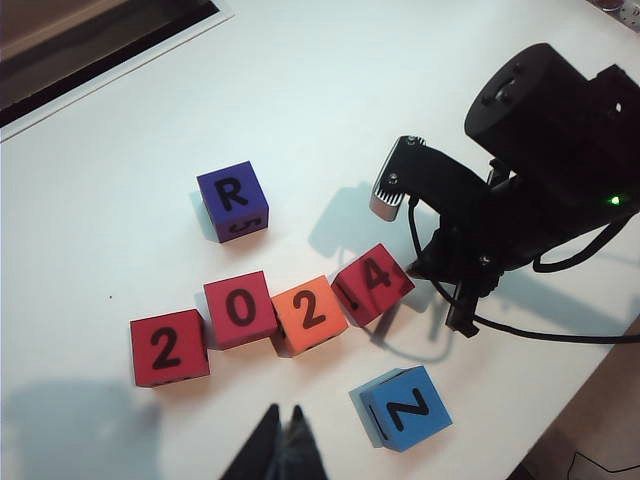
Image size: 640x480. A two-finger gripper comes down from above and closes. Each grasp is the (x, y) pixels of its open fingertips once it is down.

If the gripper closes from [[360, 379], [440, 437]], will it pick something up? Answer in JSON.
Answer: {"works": true}

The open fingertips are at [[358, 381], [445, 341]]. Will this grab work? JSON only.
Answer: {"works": false, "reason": "blocked"}

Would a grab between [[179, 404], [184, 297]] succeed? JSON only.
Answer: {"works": true}

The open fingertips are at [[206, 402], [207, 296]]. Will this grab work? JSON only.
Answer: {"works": false, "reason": "blocked"}

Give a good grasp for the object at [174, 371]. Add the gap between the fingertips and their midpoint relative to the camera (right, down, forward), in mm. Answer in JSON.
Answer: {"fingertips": [[172, 308], [181, 393]], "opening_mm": 72, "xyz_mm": [-128, 92, 385]}

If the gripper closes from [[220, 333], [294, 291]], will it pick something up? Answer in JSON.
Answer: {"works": false, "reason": "too_narrow"}

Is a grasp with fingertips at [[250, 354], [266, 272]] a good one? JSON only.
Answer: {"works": true}

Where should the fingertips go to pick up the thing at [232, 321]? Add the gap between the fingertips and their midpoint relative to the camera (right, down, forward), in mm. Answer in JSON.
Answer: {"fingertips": [[267, 270], [294, 364]], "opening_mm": 88, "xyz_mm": [-43, 67, 406]}

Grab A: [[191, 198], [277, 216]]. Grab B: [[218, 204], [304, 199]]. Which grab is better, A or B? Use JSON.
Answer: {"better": "A", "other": "finger_hits_object"}

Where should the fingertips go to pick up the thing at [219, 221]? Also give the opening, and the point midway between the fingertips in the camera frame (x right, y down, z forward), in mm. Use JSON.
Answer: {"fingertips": [[196, 217], [270, 194]], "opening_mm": 73, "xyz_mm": [-90, -34, 435]}

